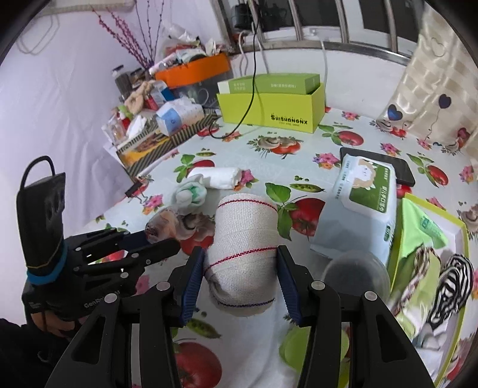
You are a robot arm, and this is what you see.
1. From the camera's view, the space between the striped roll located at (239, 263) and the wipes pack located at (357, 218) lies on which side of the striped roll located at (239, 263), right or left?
right
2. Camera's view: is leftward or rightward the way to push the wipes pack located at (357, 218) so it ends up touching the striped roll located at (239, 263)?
leftward
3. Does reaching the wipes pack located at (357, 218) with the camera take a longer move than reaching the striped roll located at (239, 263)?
yes
